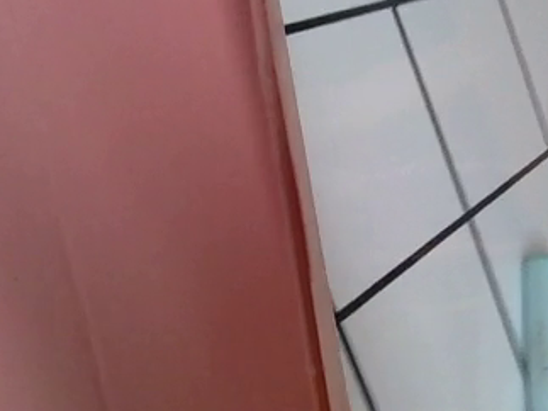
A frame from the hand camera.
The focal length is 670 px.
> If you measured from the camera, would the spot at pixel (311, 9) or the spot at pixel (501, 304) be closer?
spot at pixel (311, 9)
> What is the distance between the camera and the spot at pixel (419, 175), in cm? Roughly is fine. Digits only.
28
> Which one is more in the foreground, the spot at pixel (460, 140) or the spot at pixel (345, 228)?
spot at pixel (345, 228)
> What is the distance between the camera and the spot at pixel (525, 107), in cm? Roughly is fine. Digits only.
35
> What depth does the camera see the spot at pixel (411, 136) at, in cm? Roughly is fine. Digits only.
28
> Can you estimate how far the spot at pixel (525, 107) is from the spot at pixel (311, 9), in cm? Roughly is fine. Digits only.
16
